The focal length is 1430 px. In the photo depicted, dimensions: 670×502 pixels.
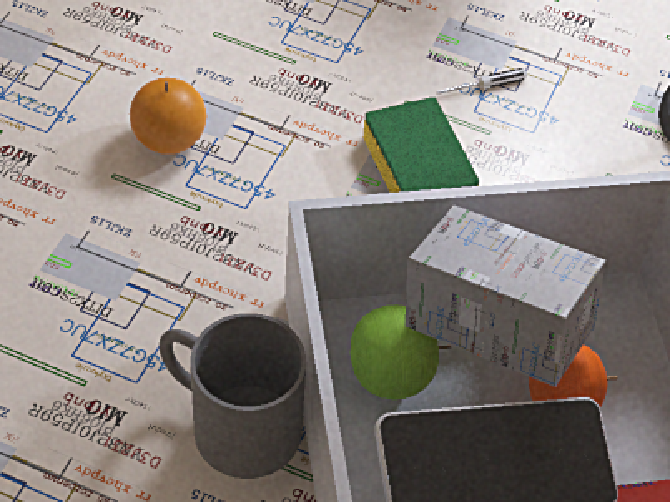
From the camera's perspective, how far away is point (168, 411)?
42.13 inches

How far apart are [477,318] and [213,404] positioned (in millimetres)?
192

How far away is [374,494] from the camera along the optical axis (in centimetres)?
103.4

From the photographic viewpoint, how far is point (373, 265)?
1107 mm

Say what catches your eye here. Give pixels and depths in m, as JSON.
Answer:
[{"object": "mug", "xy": [248, 378], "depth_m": 1.073}, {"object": "screwdriver", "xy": [494, 80], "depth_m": 1.281}, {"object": "box", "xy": [502, 295], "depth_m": 0.968}]

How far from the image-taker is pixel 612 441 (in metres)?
1.071

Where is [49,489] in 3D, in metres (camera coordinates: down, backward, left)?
(0.171, -1.026, 0.205)

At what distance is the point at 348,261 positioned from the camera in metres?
1.099

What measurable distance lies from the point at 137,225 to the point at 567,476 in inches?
16.74

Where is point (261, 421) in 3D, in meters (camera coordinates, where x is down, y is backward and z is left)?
(0.116, -0.977, 0.050)

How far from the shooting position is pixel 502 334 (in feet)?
3.248

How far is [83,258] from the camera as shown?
115.2 centimetres

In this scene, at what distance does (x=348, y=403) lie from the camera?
1079 mm

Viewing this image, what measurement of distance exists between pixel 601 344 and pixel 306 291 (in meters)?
0.266
